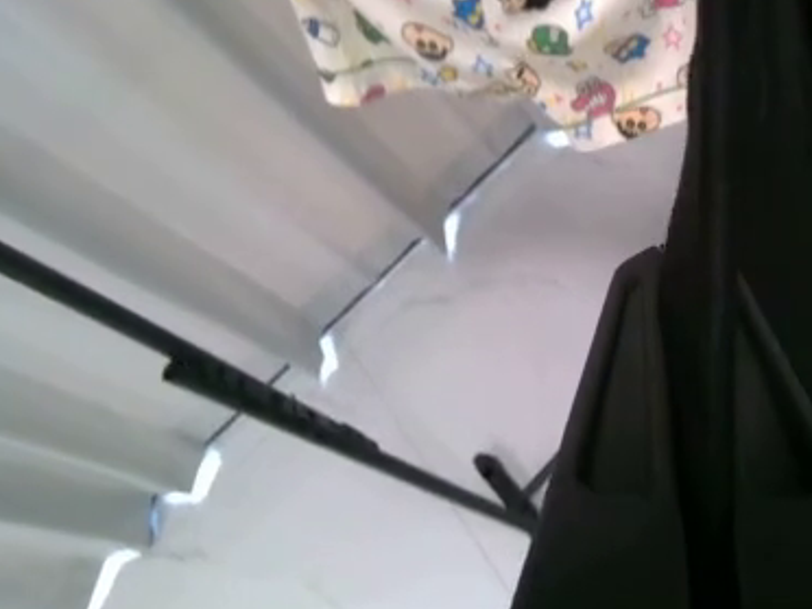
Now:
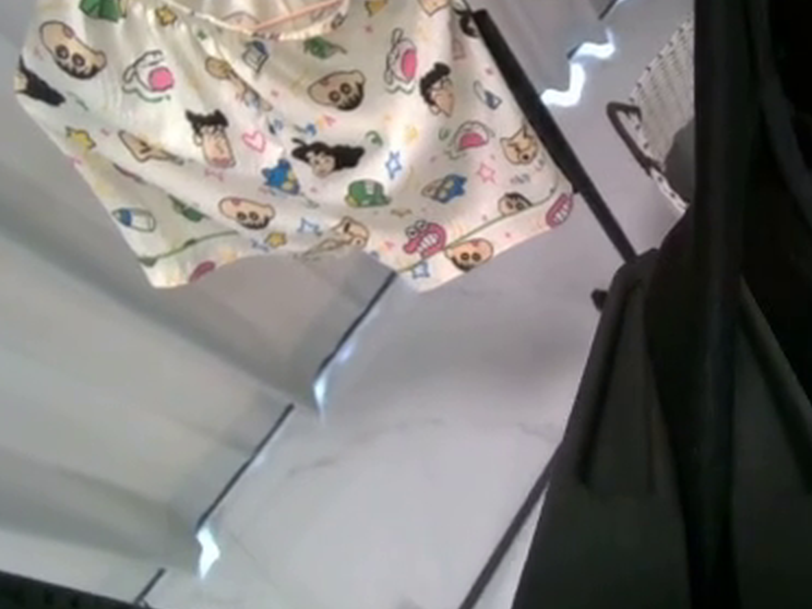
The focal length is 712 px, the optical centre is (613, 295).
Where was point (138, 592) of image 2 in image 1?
[268, 379]
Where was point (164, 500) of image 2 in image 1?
[297, 306]
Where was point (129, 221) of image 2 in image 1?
[316, 32]
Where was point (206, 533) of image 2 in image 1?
[328, 342]
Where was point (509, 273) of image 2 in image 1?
[651, 150]
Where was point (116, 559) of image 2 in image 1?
[256, 348]
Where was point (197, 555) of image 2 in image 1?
[320, 360]
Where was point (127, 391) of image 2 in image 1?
[277, 199]
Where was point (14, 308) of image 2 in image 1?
[190, 102]
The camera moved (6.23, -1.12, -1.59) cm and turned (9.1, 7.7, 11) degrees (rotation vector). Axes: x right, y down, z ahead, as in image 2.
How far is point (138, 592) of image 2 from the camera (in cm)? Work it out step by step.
Match in image 1: (268, 379)
Lens distortion: too large to triangulate
Estimated depth: about 148.2 cm
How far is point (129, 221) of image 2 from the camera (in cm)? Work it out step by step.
Match in image 1: (316, 32)
Lens distortion: too large to triangulate
Estimated depth: about 75.4 cm
